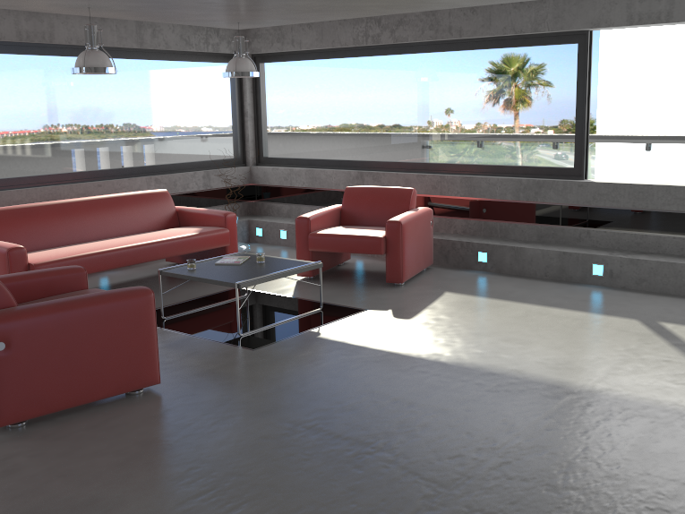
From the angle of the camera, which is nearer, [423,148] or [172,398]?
[172,398]

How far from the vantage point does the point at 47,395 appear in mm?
4608

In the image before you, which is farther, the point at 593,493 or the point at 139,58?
the point at 139,58

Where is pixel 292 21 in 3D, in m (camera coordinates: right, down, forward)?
(-0.53, -2.49, 8.42)

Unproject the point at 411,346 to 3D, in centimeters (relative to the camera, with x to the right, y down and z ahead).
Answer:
(51, 66, 589)

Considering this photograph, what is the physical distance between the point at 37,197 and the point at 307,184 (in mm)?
3332

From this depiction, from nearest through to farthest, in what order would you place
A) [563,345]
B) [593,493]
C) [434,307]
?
[593,493] < [563,345] < [434,307]

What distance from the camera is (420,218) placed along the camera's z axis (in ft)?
26.7

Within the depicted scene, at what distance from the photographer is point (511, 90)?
28.0 ft

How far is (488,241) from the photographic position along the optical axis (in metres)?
8.51

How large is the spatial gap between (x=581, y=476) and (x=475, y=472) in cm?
50

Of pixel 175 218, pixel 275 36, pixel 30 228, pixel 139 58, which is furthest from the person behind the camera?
pixel 275 36

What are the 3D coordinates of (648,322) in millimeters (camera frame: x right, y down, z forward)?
(2472, 531, 6338)

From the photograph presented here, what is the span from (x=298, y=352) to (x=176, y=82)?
5.36 metres

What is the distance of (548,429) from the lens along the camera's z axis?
4329mm

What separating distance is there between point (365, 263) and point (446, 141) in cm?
170

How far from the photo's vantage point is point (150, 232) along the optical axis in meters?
8.34

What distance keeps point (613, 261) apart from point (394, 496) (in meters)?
4.68

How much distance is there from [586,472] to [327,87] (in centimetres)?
719

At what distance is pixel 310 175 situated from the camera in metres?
10.3

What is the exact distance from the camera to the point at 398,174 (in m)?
9.41

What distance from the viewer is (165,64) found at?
9815mm

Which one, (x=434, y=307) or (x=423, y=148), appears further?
(x=423, y=148)
